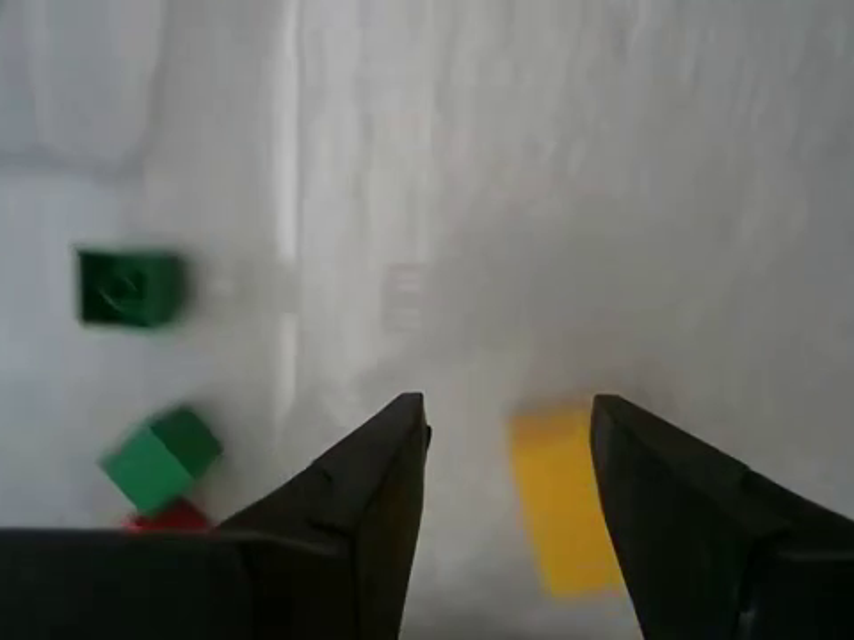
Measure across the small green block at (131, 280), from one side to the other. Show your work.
Physical size ~ 3.0 cm
Edges: (131, 251), (131, 326)
Apparent size = 326 - 251 = 75 px
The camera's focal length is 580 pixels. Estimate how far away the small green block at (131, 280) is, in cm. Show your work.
Distance = focal length * physical size / apparent size = 580 * 3.0 / 75 = 23.2 cm
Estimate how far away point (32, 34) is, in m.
0.234
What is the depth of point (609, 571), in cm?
20.4
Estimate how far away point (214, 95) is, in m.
0.233
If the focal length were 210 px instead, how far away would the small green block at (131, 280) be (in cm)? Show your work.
Distance = focal length * physical size / apparent size = 210 * 3.0 / 75 = 8.4 cm
